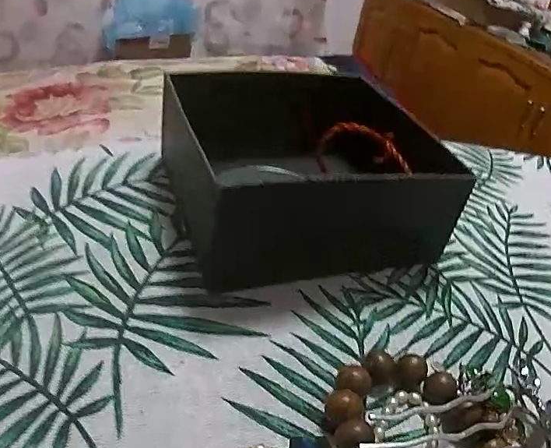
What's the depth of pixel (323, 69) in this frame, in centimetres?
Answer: 141.6 centimetres
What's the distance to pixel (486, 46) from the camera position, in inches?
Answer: 59.5 inches
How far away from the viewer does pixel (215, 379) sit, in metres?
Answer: 0.171 metres
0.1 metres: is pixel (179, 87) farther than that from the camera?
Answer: Yes
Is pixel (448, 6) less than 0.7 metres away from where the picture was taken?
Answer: No
